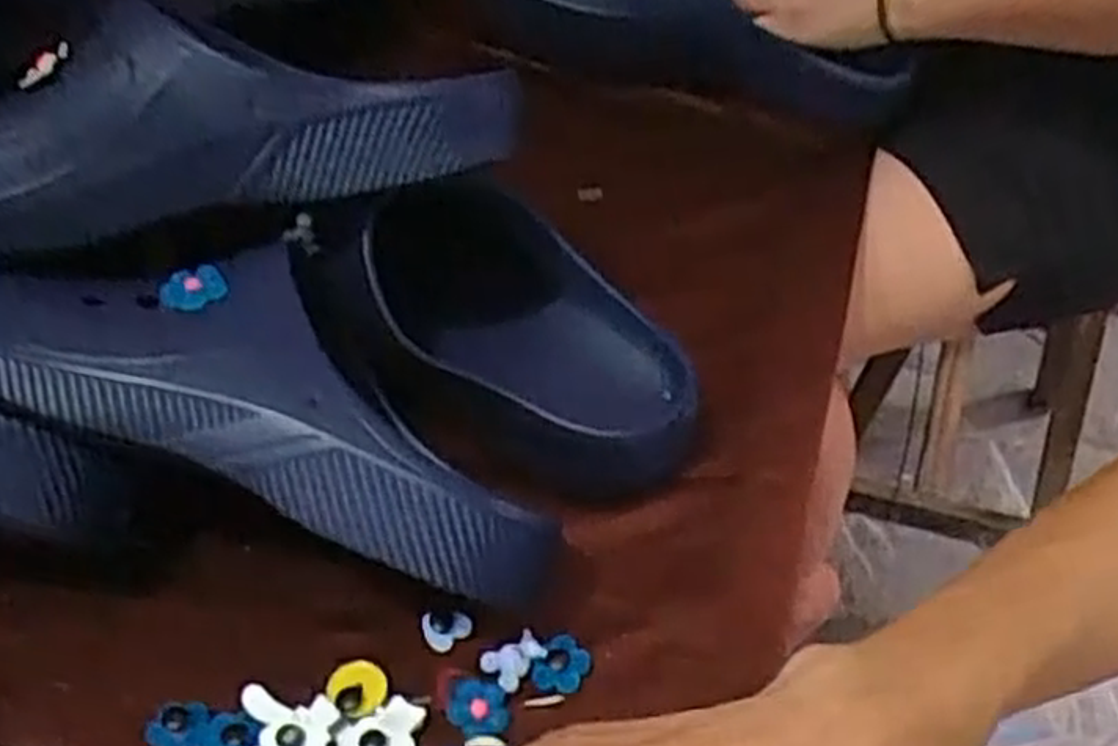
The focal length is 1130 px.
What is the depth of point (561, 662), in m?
0.473
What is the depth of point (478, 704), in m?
0.454
